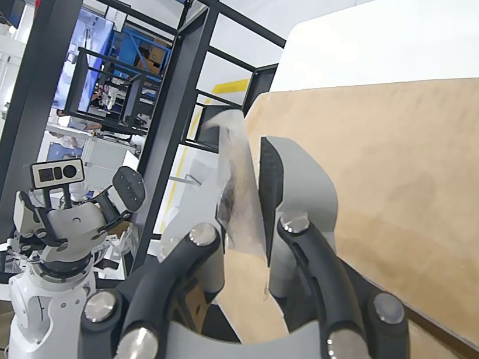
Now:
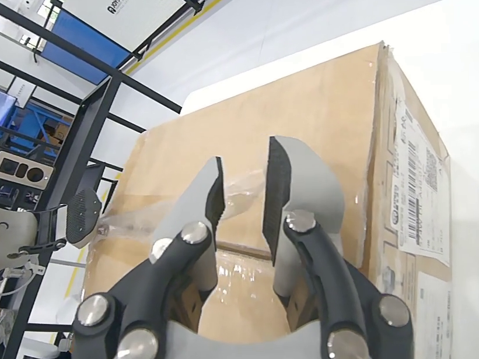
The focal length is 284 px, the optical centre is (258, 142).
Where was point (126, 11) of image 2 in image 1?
out of view
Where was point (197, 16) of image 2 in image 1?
out of view
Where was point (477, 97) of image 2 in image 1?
out of view
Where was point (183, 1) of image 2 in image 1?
out of view
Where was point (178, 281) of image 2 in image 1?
on the gripper
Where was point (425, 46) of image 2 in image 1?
out of view
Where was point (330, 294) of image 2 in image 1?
on the gripper
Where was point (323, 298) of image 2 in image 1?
on the gripper
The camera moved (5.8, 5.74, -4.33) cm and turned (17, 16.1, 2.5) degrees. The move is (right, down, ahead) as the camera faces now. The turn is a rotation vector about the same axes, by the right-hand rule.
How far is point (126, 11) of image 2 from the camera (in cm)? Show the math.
In image 1: out of view, so can't triangulate
Estimated depth ≈ 307.6 cm
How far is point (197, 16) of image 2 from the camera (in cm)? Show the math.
In image 1: out of view, so can't triangulate
Estimated depth ≈ 288.7 cm
